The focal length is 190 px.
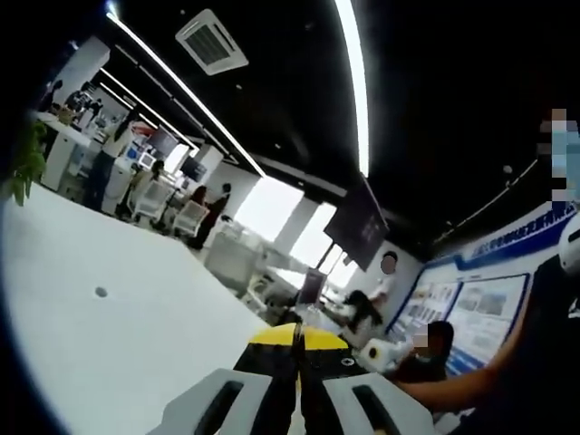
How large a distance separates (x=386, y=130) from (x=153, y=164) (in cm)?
342.9

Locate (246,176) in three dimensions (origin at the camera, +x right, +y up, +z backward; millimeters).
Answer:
(-1767, 1997, -6020)

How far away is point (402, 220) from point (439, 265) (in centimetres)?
126.5

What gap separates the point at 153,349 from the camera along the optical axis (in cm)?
29.1

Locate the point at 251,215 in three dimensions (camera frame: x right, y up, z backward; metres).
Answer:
(-1.459, 0.631, -5.641)

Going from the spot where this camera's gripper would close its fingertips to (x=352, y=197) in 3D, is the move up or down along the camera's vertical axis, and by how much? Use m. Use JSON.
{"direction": "up", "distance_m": 0.236}

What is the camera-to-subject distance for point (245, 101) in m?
2.79

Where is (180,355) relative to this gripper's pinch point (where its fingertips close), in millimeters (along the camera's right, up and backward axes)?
(-294, -246, -216)

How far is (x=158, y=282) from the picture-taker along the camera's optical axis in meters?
0.55

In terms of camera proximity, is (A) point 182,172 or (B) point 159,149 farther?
(A) point 182,172

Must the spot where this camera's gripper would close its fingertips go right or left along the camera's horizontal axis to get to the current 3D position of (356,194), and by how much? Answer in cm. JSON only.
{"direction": "right", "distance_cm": 27.6}

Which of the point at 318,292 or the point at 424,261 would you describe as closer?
the point at 318,292

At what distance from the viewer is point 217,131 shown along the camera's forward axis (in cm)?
468.3

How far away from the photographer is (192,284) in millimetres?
741

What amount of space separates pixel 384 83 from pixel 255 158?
417.6cm

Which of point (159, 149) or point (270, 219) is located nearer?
point (159, 149)

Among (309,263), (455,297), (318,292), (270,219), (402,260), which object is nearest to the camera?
(318,292)

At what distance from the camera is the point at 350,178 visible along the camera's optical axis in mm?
3718

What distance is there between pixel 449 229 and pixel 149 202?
16.862ft

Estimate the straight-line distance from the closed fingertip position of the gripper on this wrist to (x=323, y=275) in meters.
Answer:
1.07

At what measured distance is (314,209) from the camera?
5348 millimetres

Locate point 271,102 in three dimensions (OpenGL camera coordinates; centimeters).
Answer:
(-47.2, 220.0, -258.9)

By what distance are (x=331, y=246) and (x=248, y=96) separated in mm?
3089

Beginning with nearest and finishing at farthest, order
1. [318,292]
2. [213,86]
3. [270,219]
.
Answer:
[318,292] < [213,86] < [270,219]

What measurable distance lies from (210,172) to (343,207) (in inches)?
255.02

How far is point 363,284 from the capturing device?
4.24 metres

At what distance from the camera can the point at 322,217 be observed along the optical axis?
5.24 metres
